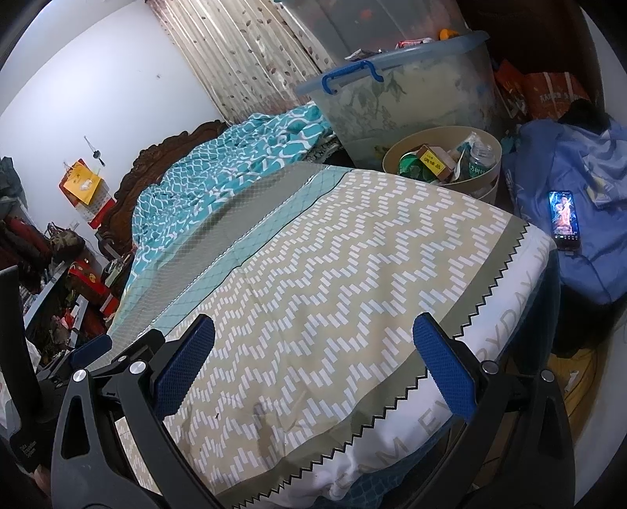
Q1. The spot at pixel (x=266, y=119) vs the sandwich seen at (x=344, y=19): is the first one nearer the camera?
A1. No sandwich visible.

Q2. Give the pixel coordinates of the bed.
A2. (x=314, y=274)

